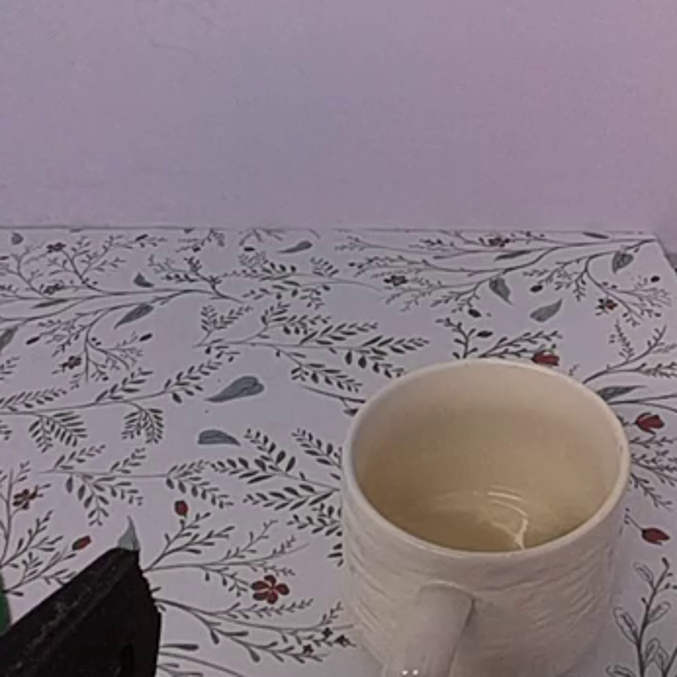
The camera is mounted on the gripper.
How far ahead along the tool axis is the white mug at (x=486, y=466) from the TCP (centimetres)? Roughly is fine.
Roughly 12 cm
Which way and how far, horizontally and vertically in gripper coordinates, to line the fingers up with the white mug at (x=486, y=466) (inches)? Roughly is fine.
Right 1 in, down 3 in
